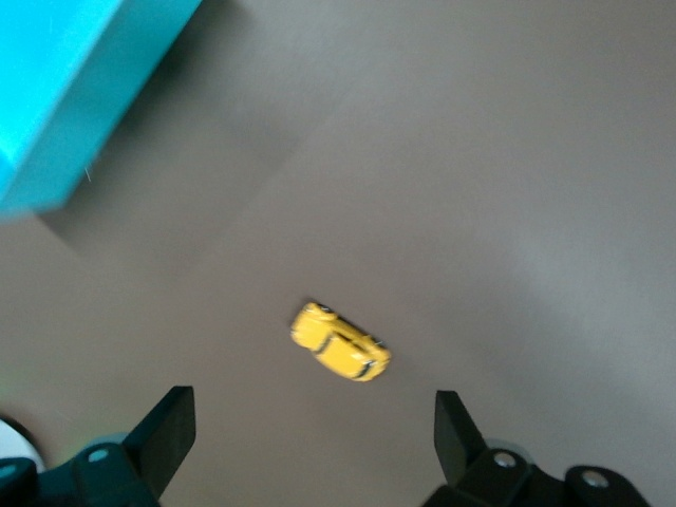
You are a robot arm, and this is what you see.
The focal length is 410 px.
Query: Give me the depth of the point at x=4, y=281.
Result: Estimated at 50.0 cm.
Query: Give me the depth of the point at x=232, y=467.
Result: Estimated at 51.8 cm.
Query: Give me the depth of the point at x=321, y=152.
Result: Estimated at 41.0 cm.
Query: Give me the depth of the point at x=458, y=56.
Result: Estimated at 37.2 cm.
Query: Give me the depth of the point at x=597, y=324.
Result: Estimated at 41.1 cm.
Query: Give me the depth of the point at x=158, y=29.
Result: Estimated at 38.1 cm.
